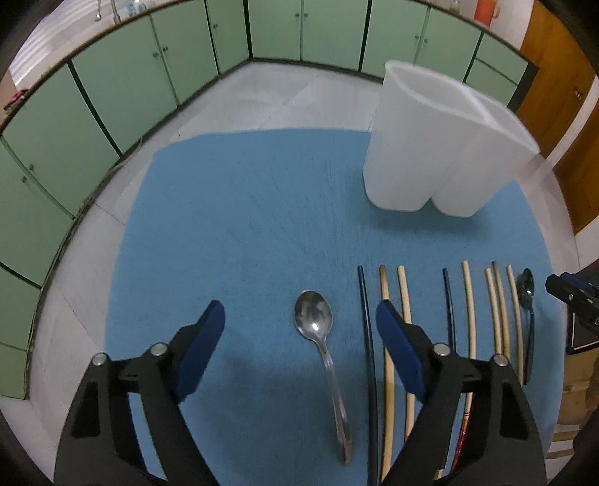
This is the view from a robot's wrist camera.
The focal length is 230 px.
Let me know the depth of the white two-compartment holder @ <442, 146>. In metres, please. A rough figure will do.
0.12
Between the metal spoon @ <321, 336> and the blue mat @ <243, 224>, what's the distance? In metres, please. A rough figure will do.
0.12
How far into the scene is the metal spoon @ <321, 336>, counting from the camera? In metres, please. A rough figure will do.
0.16
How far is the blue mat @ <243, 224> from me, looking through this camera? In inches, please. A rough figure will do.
8
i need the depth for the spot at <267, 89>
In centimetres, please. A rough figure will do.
124
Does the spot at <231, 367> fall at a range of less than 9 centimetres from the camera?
no
